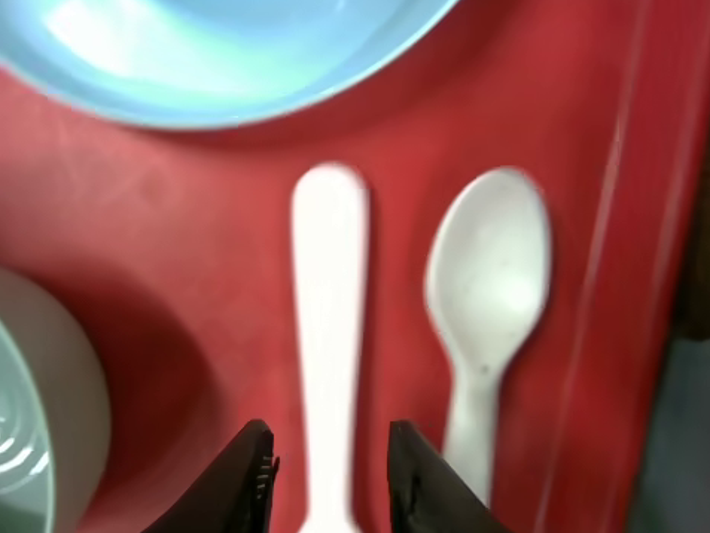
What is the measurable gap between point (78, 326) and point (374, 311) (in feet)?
0.310

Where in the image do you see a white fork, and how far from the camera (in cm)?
(331, 341), 14.3 cm

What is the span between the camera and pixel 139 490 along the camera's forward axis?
0.153 m

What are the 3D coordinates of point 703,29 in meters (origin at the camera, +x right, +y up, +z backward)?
(0.093, 0.063, -0.133)

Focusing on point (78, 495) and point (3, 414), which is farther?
point (3, 414)

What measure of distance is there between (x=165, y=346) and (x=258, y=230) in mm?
48

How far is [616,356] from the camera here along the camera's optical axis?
13.9 cm

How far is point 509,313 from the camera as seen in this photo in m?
0.140

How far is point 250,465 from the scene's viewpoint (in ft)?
0.234

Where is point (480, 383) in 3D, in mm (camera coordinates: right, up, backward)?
(35, -33, -139)

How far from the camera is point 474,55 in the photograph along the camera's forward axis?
0.475 feet

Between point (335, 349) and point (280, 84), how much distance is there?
8.0cm

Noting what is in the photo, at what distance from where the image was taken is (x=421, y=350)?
0.147m

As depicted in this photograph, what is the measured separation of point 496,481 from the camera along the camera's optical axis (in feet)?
0.480

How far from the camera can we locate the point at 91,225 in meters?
0.152

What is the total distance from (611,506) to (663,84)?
118 mm

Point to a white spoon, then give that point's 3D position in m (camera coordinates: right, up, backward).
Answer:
[490,298], at (0.038, -0.009, -0.140)

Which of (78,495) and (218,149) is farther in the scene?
(218,149)
